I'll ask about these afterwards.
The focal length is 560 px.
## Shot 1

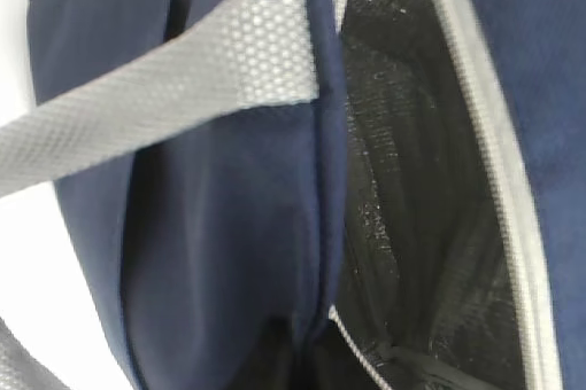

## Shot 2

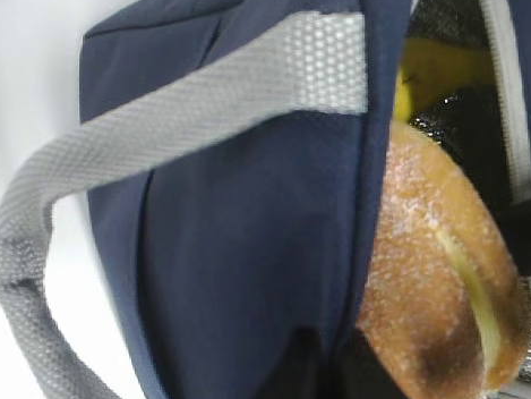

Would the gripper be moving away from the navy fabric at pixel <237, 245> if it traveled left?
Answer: no
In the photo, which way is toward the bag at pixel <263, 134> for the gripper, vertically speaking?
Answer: up
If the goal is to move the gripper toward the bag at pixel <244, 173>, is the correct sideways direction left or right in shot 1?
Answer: left
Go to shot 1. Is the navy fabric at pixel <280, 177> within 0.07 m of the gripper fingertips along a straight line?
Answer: yes
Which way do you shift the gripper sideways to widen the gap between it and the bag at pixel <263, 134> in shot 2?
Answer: right
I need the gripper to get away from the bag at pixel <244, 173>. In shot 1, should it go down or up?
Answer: down
